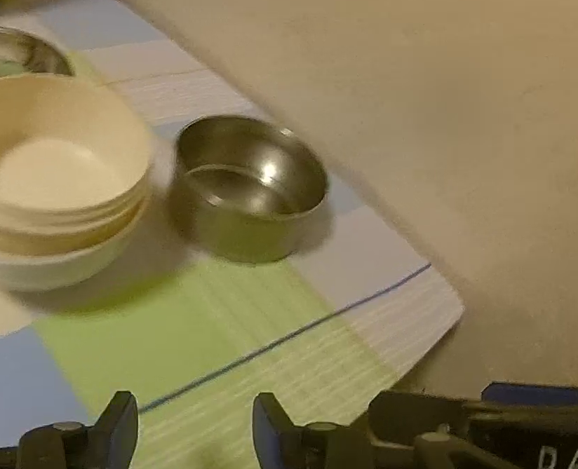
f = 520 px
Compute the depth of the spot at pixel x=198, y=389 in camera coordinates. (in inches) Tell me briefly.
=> 11.0 inches, roughly.
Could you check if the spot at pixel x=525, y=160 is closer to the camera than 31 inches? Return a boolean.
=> True
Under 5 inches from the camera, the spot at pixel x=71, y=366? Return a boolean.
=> False
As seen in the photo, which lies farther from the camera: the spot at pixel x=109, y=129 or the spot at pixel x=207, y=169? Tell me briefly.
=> I think the spot at pixel x=207, y=169.
